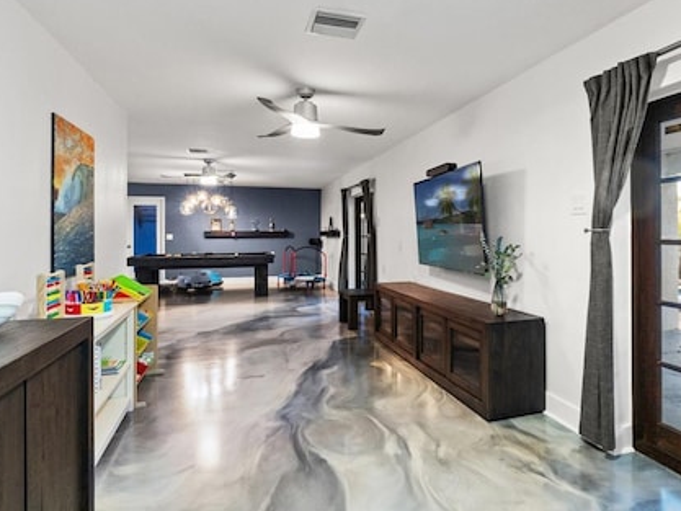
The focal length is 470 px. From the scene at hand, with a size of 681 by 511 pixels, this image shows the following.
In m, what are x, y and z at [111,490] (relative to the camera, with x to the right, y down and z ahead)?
(-1.08, 1.13, 2.53)

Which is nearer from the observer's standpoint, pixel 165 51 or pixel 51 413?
pixel 51 413

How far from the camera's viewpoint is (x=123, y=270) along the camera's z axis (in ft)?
16.1

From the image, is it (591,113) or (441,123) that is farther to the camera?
(441,123)

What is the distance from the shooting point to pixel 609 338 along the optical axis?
8.09ft

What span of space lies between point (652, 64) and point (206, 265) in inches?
320

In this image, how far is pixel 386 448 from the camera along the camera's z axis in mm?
2791

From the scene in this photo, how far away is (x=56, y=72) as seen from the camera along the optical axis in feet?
10.3

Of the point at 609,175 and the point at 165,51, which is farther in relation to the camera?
the point at 165,51

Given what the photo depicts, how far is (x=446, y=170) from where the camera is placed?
4.44 meters

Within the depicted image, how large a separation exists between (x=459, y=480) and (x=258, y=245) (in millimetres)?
10152

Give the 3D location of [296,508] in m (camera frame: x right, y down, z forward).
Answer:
(-0.18, 1.15, 2.26)

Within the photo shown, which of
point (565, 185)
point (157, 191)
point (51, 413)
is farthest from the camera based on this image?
point (157, 191)

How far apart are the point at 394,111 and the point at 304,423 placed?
2989 mm

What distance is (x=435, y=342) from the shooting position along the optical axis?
3.95m

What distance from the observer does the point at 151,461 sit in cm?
283

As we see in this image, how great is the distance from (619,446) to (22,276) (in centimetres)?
340

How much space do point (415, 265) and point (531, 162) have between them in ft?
8.91

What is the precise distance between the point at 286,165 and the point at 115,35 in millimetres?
5383

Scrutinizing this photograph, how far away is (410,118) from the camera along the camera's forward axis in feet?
15.9

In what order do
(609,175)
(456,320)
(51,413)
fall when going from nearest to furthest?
1. (51,413)
2. (609,175)
3. (456,320)

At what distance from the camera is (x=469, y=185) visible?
383 centimetres

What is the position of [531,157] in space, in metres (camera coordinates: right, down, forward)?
(1.42, -0.73, 3.29)
